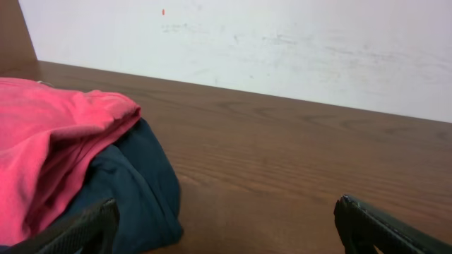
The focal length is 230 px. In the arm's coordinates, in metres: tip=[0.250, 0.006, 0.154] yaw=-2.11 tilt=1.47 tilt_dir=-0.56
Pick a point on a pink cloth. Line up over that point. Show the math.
Pink cloth: pixel (43, 161)
Going straight down, the gripper lands: below the image
Gap right in the image: about -0.137 m
Gap up in the image: about 0.075 m
Image right, in the arm's axes = (cos(yaw), sin(yaw)) = (cos(-2.11), sin(-2.11)) = (-0.513, -0.858)
Image up, in the arm's axes = (-sin(yaw), cos(yaw)) = (0.858, -0.513)
Move = gap right * image right + gap up * image up = -0.137 * (-0.513, -0.858) + 0.075 * (0.858, -0.513) = (0.135, 0.079) m
Goal = tip + move = (0.250, 0.006) + (0.135, 0.079) = (0.385, 0.085) m
Length of the move = sqrt(0.135^2 + 0.079^2) = 0.156 m
Lined up to begin with (within 0.02 m)? 0.156 >= 0.02, so no
